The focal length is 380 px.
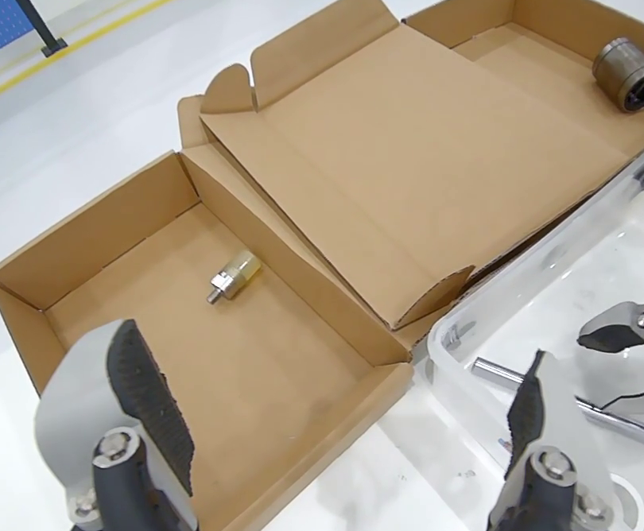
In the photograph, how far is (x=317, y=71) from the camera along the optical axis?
0.461 meters

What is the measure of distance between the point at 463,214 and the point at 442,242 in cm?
3.3

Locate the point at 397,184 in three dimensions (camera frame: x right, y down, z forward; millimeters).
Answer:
(68, -72, 359)

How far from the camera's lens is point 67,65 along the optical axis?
217.5 cm

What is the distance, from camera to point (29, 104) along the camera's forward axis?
201.9 centimetres

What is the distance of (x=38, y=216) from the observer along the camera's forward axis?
1.549 meters

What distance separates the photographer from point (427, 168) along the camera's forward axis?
14.32 inches

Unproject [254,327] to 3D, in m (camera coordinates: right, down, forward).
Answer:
(-0.063, 0.057, 0.350)

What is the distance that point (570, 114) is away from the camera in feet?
1.514

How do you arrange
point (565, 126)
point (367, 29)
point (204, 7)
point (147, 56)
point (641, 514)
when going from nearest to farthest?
point (641, 514)
point (565, 126)
point (367, 29)
point (147, 56)
point (204, 7)

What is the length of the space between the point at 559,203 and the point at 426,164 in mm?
118

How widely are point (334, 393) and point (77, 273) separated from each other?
29.2 cm

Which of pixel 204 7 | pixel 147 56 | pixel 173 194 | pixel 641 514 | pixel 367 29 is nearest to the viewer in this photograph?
pixel 641 514

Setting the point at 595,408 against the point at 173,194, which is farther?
the point at 173,194

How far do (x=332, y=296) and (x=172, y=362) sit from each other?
0.163 m

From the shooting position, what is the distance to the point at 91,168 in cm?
166.5

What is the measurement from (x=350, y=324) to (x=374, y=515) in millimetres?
144

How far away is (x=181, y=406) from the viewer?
31.3cm

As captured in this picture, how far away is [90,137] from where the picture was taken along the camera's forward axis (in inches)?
70.16

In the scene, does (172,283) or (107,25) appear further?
(107,25)

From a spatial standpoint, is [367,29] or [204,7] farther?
[204,7]

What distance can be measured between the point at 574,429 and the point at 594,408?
0.807 ft

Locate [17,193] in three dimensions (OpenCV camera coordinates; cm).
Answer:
(-127.5, -30.5, 164.7)
